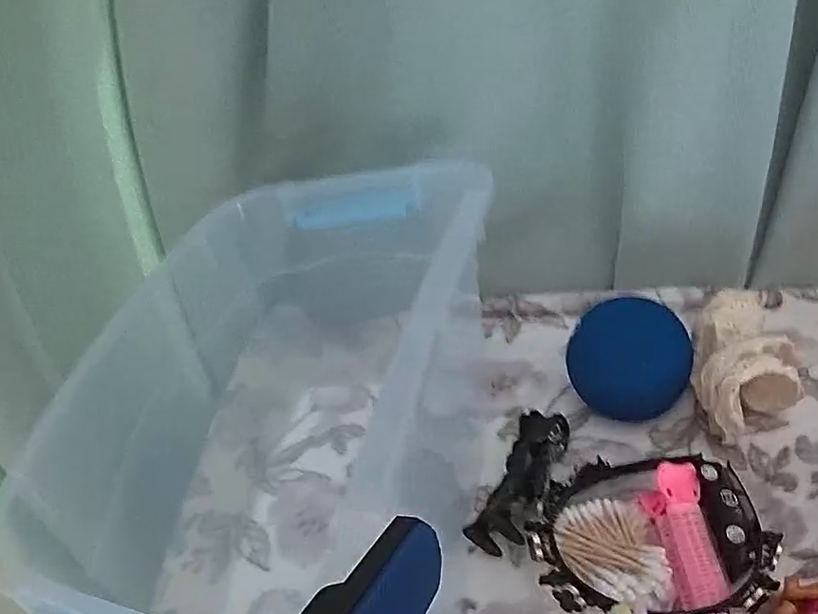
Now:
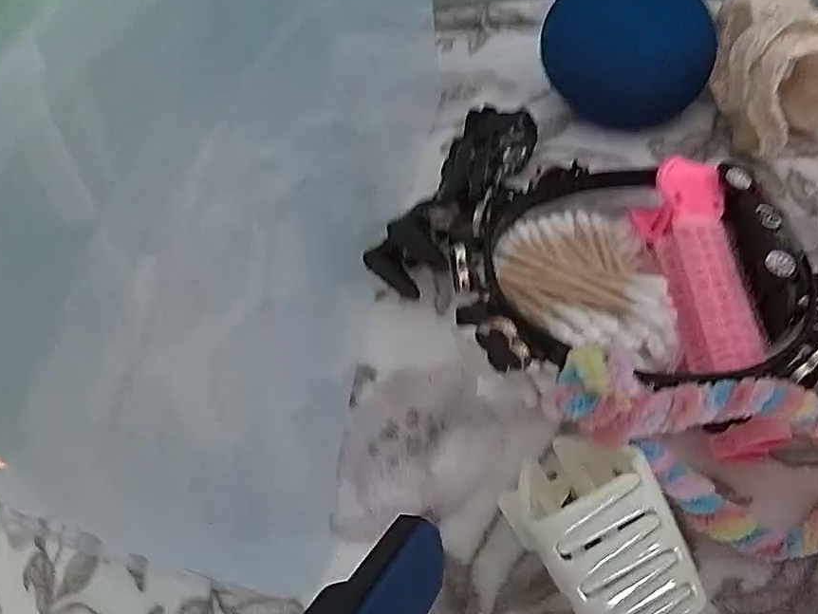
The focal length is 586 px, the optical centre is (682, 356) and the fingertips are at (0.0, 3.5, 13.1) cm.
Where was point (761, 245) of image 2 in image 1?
[724, 519]
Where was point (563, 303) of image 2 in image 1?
[600, 566]
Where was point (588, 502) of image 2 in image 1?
out of view
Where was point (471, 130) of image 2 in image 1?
[524, 434]
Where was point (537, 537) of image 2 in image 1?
out of view
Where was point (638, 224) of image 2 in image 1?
[644, 506]
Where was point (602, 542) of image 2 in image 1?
out of view
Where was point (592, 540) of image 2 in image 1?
out of view
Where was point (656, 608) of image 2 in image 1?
out of view
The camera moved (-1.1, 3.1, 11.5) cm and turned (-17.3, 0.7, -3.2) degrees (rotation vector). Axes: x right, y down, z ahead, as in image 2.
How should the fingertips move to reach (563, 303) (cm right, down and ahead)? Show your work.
Match in image 1: (600, 566)
Lens distortion: too large to triangulate
Depth by eye ≈ 17.7 cm
Right of the camera = (x - centre x) · depth / focal length = (563 - 682) · 17.7 / 586 = -3.6 cm
Down from the camera = (y - centre y) · depth / focal length = (303 - 356) · 17.7 / 586 = -1.6 cm
From the fingertips = (right, down, depth) - fingertips = (-3.6, -1.6, 17.7) - (0.0, 3.5, 13.1) = (-3.6, -5.1, 4.6) cm
Between the fingers? no
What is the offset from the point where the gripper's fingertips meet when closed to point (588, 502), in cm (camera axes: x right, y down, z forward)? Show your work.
Match in image 1: out of view, so can't triangulate
Depth by eye ≈ 11.8 cm
Right of the camera = (x - centre x) · depth / focal length = (588 - 682) · 11.8 / 586 = -1.9 cm
Down from the camera = (y - centre y) · depth / focal length = (502 - 356) · 11.8 / 586 = 2.9 cm
From the fingertips = (right, down, depth) - fingertips = (-1.9, 2.9, 11.8) - (0.0, 3.5, 13.1) = (-1.9, -0.6, -1.3) cm
Between the fingers? yes
